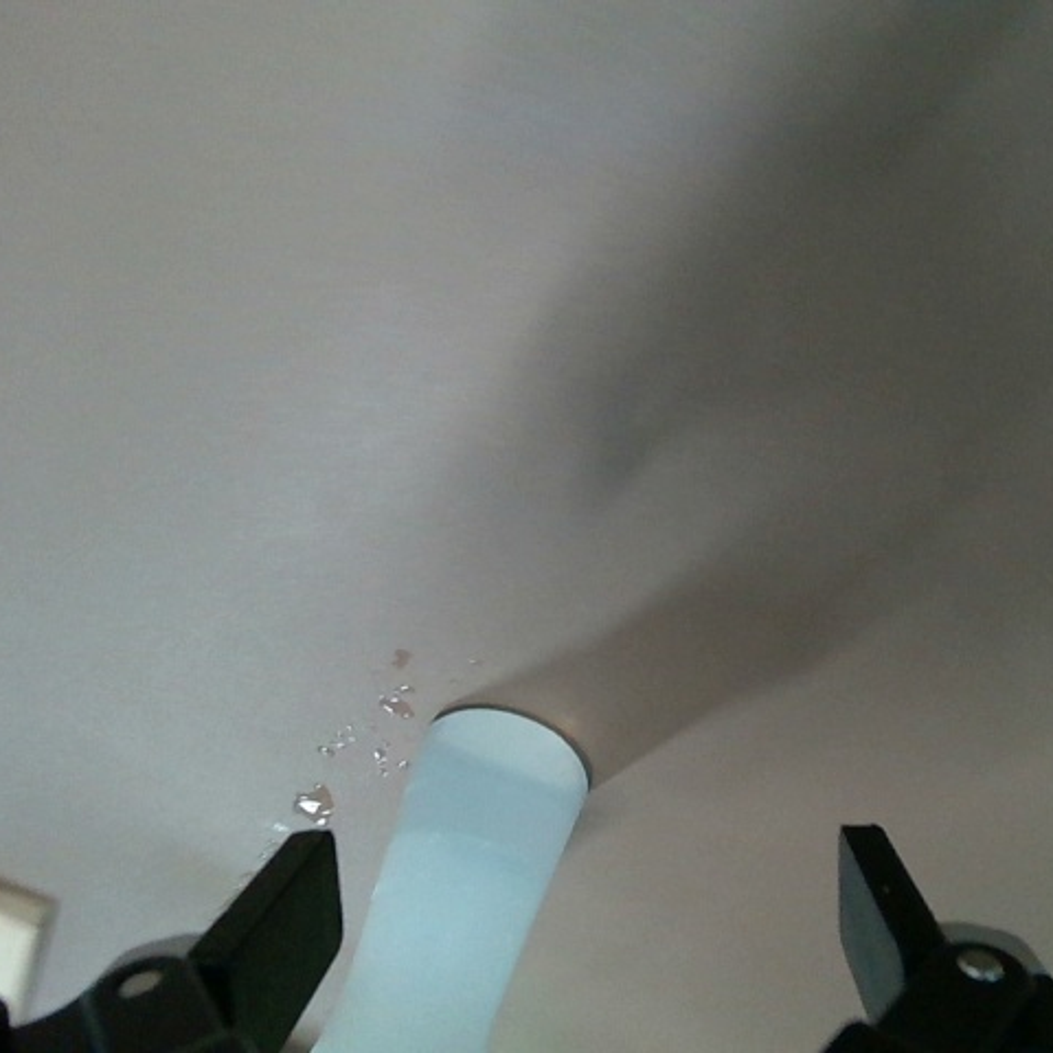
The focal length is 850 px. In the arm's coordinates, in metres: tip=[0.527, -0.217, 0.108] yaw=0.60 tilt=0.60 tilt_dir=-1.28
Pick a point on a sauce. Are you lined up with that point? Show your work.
Sauce: at (468, 867)
Where the gripper would land if lowered vertically: (684, 490)
Offset right in the image ≈ -0.058 m
Offset up in the image ≈ -0.111 m
Image right, in the arm's axes = (cos(yaw), sin(yaw)) = (cos(0.60), sin(0.60)) = (0.825, 0.565)
Image up, in the arm's axes = (-sin(yaw), cos(yaw)) = (-0.565, 0.825)
Move = offset right · image right + offset up · image up = -0.058 · (0.825, 0.565) + (-0.111) · (-0.565, 0.825) = (0.015, -0.124) m
Target = tip + move = (0.527, -0.217) + (0.015, -0.124) = (0.542, -0.341) m
Length of the move = √(0.015² + (-0.124)²) = 0.125 m
Lined up (within 0.02 m)? 0.125 ≥ 0.02, so no
